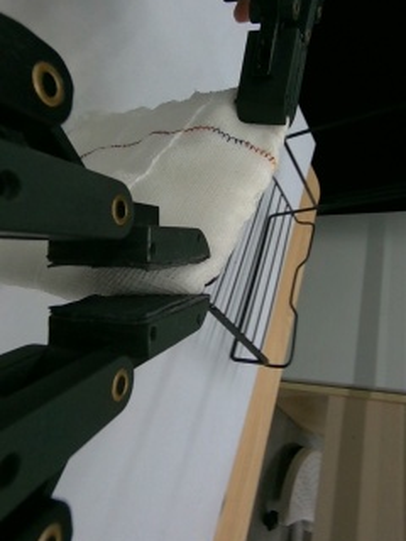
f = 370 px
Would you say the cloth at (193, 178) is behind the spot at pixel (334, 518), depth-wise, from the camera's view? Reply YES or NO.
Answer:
NO.
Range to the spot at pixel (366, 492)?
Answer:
The z-distance from the camera to the spot at pixel (366, 492) is 1190 mm.
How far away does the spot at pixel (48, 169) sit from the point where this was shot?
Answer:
From the lens, the spot at pixel (48, 169) is about 49 mm away.
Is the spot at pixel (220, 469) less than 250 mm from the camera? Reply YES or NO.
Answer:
NO.
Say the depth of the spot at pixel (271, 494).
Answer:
Seen from the camera, the spot at pixel (271, 494) lies at a depth of 1633 mm.
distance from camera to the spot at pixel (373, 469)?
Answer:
The picture puts the spot at pixel (373, 469) at a depth of 1214 mm.
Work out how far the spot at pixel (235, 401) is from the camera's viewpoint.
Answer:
Looking through the camera, the spot at pixel (235, 401) is about 384 mm away.
